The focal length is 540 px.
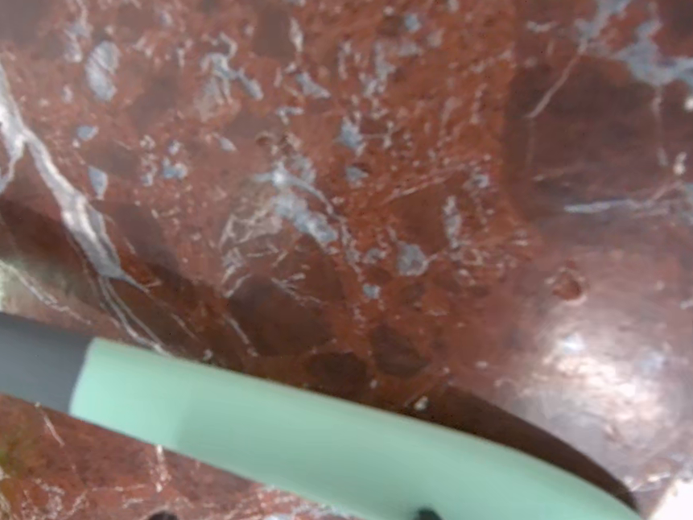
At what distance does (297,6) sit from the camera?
0.259ft

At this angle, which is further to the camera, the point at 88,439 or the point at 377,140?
the point at 88,439

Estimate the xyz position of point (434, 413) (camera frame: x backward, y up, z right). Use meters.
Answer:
(-0.105, -0.027, 0.016)

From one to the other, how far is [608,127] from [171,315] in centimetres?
8.0

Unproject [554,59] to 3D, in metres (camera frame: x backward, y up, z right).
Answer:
(-0.078, 0.026, 0.029)

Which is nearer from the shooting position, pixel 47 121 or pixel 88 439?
pixel 47 121

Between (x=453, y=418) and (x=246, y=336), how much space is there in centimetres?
4.1

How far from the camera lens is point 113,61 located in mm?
86

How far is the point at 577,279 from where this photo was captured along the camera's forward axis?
0.296 feet

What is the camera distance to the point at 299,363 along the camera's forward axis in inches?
4.11

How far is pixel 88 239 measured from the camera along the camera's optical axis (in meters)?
0.100

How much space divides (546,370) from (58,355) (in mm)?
84

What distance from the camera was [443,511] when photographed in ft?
0.321

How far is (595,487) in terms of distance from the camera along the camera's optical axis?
10.2cm

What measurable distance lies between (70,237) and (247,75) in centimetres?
4.7

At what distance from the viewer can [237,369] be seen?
0.107 meters

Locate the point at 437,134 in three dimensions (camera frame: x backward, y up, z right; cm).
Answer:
(-8.4, 1.8, 1.4)

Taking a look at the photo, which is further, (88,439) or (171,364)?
(88,439)

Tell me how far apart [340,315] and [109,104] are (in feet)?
0.174

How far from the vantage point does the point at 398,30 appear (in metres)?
0.079
